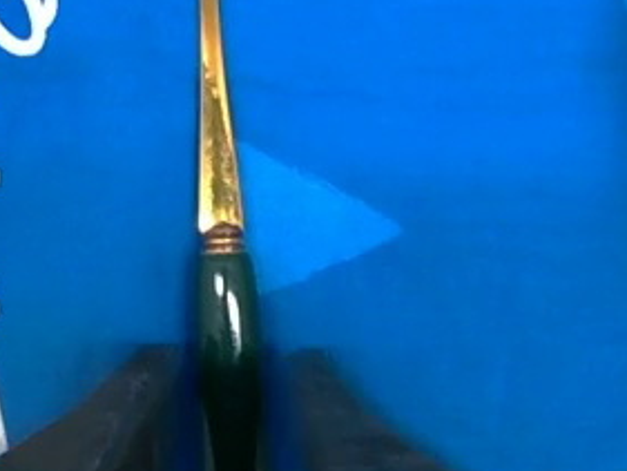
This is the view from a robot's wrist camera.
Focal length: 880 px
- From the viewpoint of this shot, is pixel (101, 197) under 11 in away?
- yes
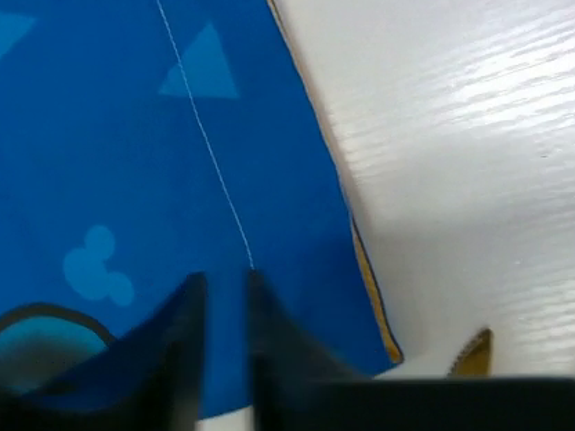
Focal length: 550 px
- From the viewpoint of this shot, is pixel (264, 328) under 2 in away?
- no
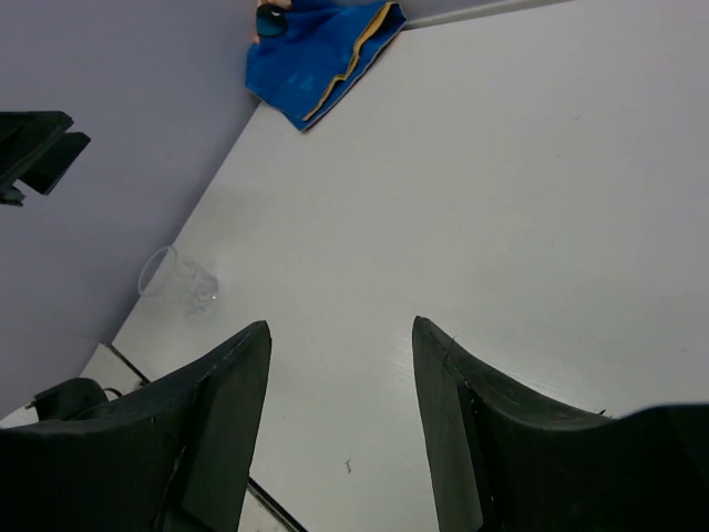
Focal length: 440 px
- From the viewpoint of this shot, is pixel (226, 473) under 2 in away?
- no
